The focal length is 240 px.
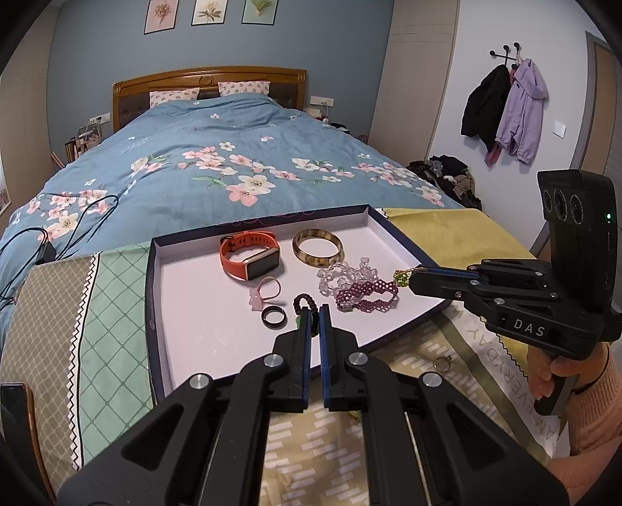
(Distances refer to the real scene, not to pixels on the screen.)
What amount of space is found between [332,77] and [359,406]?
8.535 ft

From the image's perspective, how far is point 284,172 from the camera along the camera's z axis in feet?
2.249

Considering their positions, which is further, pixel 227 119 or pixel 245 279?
pixel 227 119

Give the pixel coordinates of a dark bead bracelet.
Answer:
(301, 302)

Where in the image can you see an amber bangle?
[318, 247]

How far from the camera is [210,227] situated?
25.6 centimetres

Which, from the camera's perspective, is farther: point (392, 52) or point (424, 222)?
point (392, 52)

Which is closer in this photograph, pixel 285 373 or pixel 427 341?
pixel 285 373

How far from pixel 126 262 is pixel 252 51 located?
88.34 inches

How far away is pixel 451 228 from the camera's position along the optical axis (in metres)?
0.405

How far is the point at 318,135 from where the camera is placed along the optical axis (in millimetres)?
1202

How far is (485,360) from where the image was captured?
7.46 inches

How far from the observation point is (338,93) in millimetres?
2090

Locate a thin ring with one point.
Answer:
[442,363]

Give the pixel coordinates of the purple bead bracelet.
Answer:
[367,298]

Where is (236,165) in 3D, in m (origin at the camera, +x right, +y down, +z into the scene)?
(-0.218, -0.244, 0.630)

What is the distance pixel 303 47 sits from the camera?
1.647 m

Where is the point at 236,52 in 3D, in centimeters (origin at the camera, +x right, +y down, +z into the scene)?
(-67.8, -175.4, 148.5)

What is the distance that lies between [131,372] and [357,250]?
287 mm

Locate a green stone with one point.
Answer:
(401, 278)

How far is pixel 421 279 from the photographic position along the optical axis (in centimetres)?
16.2

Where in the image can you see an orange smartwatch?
(249, 253)

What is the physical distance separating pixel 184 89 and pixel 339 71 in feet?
4.920
